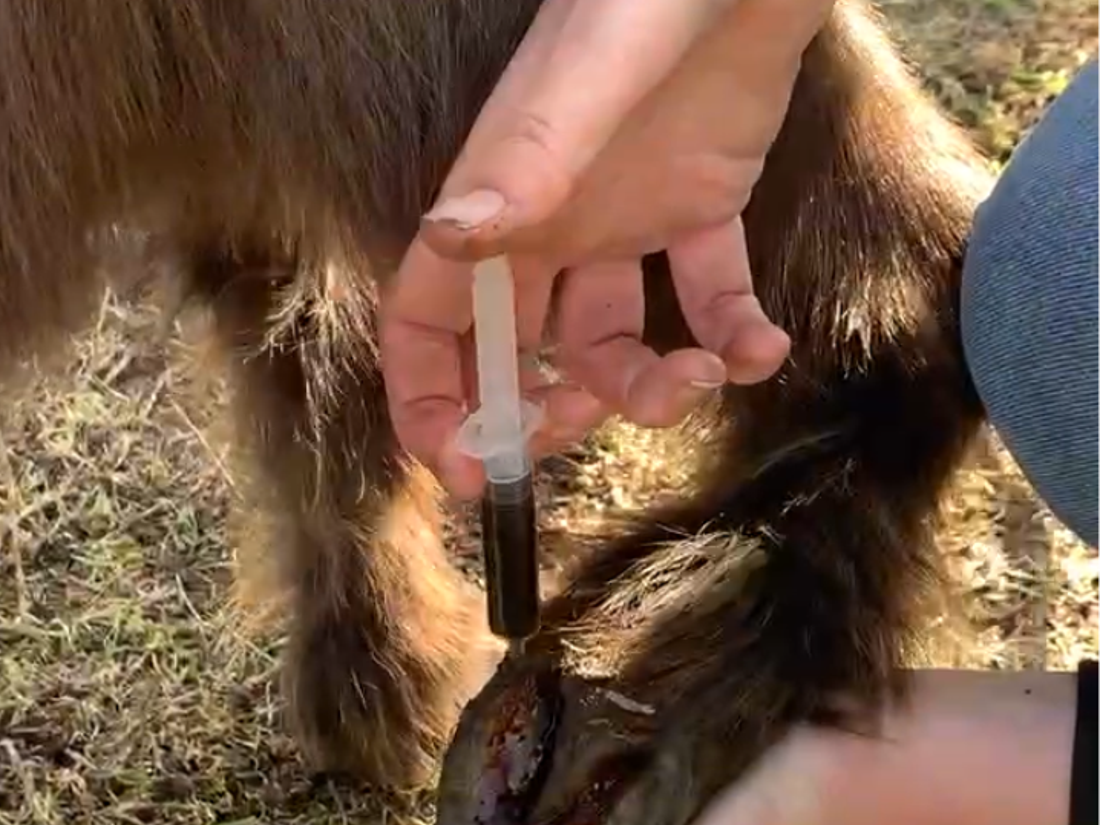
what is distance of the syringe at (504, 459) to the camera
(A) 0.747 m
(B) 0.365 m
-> A
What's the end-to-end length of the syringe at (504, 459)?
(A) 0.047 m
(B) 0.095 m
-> B
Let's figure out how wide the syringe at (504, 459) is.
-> 0.014 m
